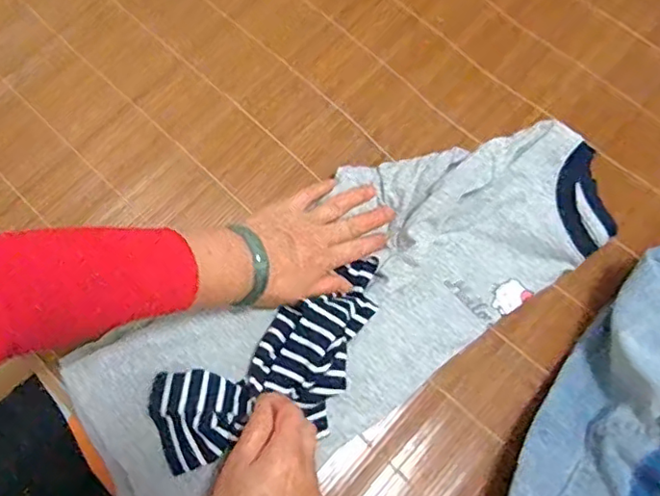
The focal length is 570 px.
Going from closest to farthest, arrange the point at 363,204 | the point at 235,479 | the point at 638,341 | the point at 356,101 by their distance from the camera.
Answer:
the point at 235,479
the point at 638,341
the point at 363,204
the point at 356,101

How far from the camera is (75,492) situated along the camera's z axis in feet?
1.85

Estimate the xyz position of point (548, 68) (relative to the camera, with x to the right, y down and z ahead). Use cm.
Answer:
(21.7, -18.5, 62.2)

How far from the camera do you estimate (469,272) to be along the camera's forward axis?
0.54m

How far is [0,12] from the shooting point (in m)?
0.55

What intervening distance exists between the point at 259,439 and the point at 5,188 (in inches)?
12.84

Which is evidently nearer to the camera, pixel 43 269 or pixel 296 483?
pixel 43 269

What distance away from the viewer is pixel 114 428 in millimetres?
454

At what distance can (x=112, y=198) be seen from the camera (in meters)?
0.50

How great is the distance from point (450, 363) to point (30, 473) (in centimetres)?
41.9

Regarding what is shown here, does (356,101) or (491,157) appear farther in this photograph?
(356,101)

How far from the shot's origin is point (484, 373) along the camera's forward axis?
1.709 ft

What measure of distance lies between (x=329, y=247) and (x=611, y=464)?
9.81 inches

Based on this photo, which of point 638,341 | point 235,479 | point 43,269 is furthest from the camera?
point 638,341

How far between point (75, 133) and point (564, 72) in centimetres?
49.7

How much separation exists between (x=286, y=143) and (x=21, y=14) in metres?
0.32

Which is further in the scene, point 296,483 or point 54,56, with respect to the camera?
point 54,56

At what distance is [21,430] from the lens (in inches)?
21.44

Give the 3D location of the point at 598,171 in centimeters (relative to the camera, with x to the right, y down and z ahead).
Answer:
(24.8, -7.5, 59.6)

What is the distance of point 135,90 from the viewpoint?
54.4 cm

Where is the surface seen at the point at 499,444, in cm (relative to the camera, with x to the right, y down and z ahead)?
(13.0, 15.5, 50.5)

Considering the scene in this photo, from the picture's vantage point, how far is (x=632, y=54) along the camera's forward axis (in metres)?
0.64

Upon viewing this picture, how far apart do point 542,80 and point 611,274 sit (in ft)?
0.67
